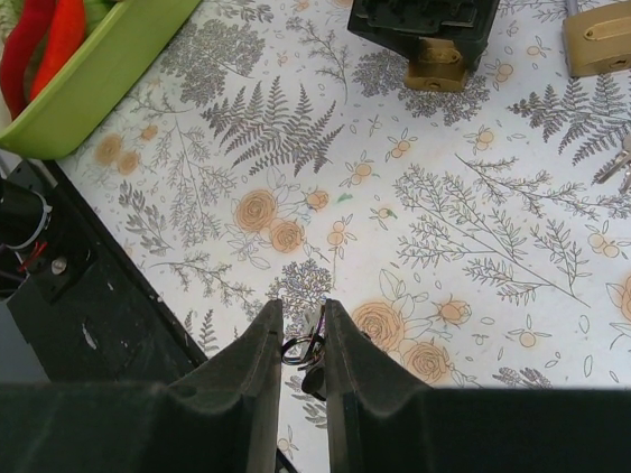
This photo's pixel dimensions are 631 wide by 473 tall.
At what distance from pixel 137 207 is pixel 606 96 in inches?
15.96

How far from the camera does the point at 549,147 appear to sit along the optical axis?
0.311 metres

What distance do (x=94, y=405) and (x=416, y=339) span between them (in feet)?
0.931

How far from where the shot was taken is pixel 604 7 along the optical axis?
316 millimetres

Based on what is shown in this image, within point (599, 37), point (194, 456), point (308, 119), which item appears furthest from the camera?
point (308, 119)

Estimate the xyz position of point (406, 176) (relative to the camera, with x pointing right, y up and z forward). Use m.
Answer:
(0.070, 0.046, 0.343)

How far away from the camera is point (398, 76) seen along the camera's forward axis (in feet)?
1.241

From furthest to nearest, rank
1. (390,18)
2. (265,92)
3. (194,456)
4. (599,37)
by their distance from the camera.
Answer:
(265,92) > (599,37) > (390,18) > (194,456)

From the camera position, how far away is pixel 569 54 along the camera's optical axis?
31.9 cm

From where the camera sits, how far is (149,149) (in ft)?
1.503

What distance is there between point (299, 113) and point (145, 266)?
20.0 centimetres

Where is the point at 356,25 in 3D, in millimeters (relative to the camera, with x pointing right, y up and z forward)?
(30, 151, 320)

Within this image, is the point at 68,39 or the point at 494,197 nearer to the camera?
the point at 494,197

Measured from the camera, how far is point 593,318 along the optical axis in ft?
0.870

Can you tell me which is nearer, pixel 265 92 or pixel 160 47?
pixel 265 92

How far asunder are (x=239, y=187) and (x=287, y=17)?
19.1cm

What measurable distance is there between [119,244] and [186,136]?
0.127m

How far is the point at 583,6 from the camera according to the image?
13.41 inches

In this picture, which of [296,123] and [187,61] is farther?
[187,61]

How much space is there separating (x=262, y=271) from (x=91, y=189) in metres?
0.240

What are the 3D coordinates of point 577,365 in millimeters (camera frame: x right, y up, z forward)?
(156, -77, 259)

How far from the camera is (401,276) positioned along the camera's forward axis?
0.316 meters

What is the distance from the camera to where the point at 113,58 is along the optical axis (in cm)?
45.4
